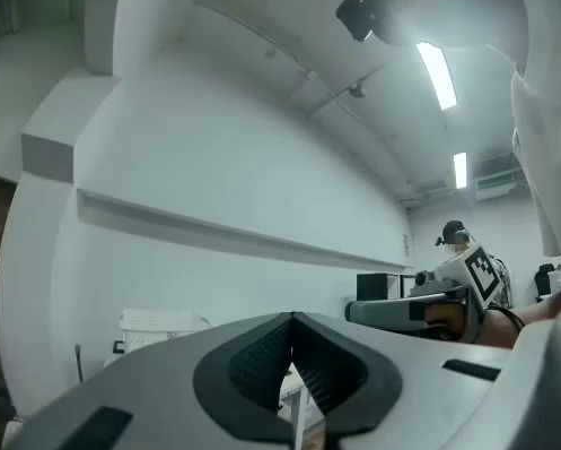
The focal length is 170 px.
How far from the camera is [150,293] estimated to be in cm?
86.5

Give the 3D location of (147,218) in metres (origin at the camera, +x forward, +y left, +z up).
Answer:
(0.933, 0.838, 0.039)

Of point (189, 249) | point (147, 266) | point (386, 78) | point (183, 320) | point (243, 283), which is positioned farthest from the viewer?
point (386, 78)

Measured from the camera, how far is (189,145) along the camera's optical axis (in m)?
1.018

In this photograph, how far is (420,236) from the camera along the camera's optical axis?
3.536 m

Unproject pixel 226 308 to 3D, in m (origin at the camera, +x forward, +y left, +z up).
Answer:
(1.115, 0.390, -0.585)

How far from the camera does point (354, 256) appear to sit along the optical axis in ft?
6.298

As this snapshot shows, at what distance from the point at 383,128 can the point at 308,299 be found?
2.542m

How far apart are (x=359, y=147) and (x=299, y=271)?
2.116 m

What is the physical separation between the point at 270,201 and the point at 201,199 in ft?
1.696

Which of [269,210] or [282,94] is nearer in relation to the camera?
[269,210]

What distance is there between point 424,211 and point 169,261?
517.2 centimetres

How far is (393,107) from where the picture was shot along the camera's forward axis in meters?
1.715

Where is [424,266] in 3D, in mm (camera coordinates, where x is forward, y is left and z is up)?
(3276, -3525, -1027)

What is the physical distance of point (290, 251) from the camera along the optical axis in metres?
1.541

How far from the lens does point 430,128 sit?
178.7 cm

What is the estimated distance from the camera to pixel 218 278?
1132 millimetres

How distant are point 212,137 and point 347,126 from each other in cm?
180.5

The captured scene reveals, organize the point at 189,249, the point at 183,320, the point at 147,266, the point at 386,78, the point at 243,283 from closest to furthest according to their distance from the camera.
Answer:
the point at 183,320
the point at 147,266
the point at 189,249
the point at 243,283
the point at 386,78

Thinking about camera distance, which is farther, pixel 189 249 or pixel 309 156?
pixel 309 156

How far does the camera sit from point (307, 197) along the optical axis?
1.589 m

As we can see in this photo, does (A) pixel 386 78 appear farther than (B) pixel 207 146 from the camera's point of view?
Yes

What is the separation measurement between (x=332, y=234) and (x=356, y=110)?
65.54 inches
